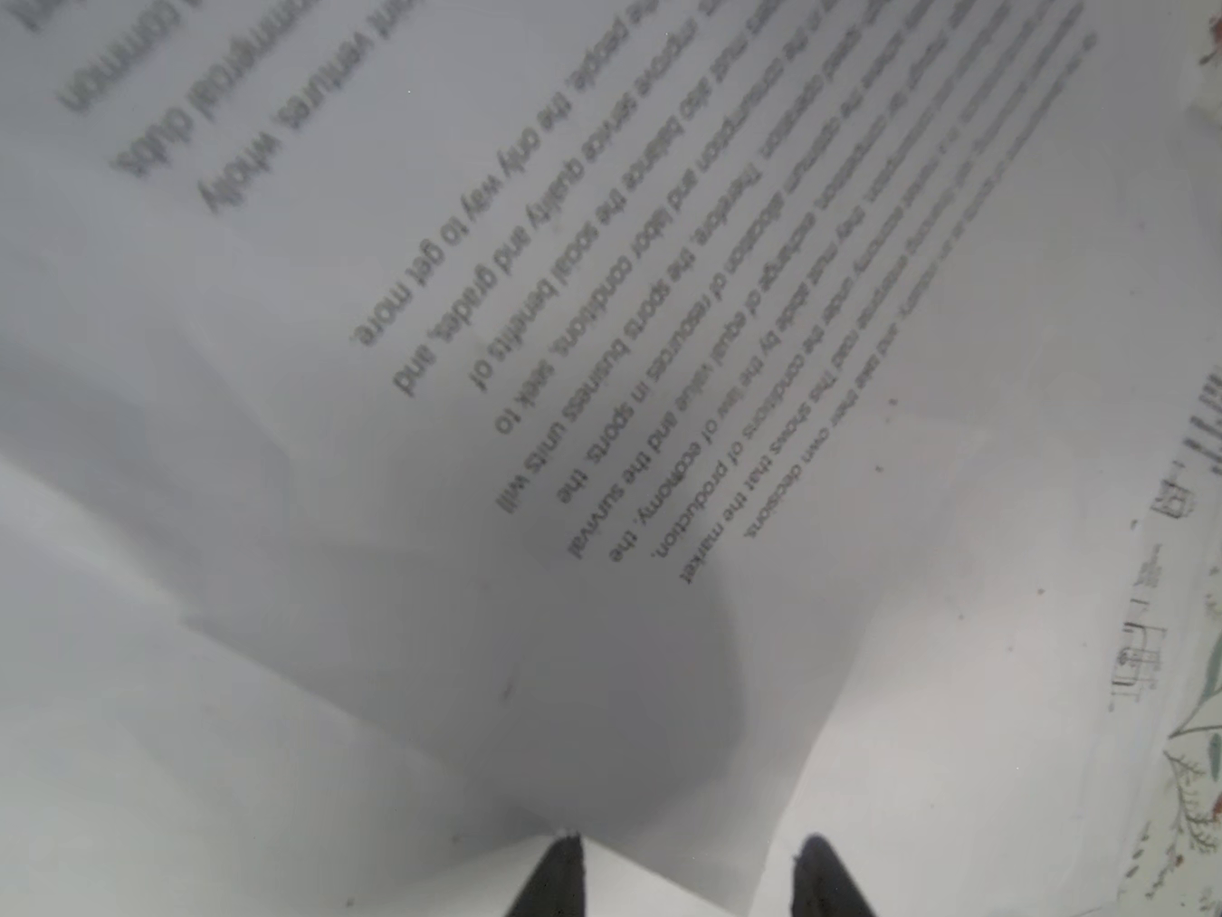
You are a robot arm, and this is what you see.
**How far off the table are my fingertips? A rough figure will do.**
2 centimetres

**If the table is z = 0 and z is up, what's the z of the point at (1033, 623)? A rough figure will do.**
0 centimetres

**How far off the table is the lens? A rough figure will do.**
9 centimetres

